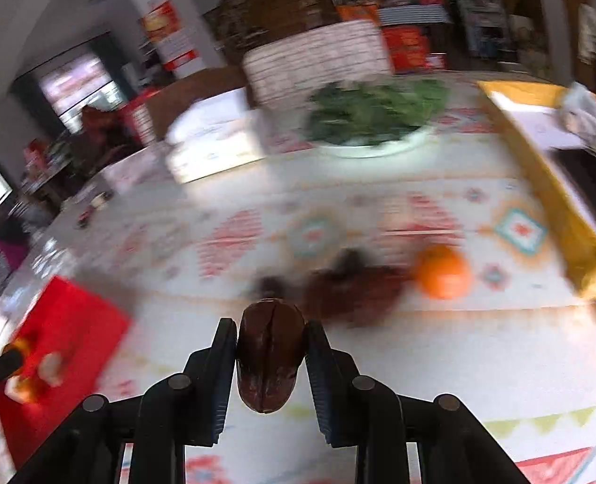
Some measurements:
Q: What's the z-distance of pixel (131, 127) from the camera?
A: approximately 96.0 inches
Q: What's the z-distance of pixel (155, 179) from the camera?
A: approximately 20.4 inches
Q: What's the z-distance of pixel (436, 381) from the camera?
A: approximately 5.4 inches
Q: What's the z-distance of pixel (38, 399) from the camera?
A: approximately 7.7 inches
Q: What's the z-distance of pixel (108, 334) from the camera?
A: approximately 8.8 inches
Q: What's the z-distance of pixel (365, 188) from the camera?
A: approximately 10.9 inches
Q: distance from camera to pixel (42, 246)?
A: approximately 23.6 inches
